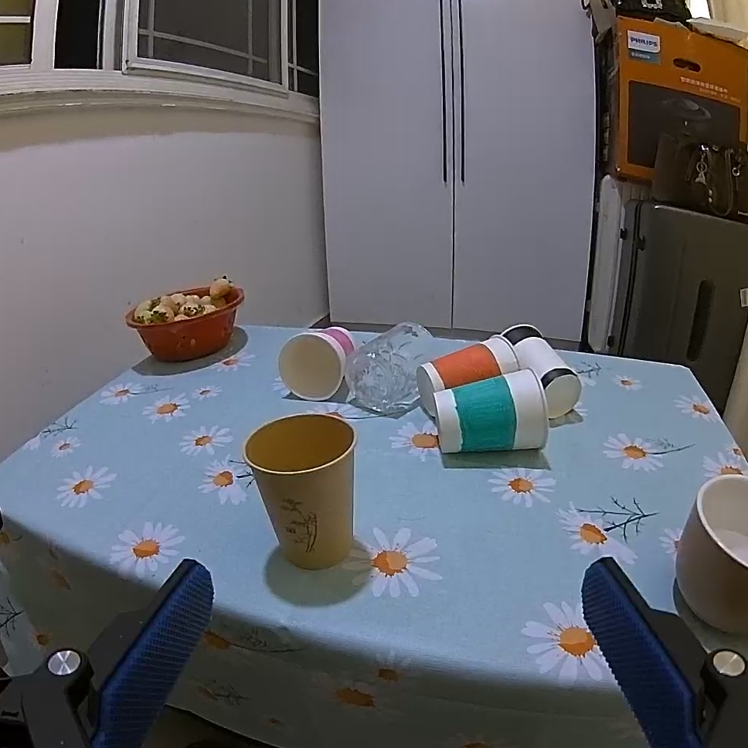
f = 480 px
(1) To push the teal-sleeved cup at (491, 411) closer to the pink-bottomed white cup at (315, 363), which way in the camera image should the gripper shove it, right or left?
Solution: left
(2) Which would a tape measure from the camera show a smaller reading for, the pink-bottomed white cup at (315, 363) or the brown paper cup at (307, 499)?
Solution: the brown paper cup
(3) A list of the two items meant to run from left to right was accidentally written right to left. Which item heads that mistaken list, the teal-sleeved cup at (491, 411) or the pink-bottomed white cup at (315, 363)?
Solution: the teal-sleeved cup
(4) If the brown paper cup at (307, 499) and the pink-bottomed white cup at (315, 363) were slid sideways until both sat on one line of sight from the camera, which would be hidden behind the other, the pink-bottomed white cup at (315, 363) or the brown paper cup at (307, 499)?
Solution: the pink-bottomed white cup
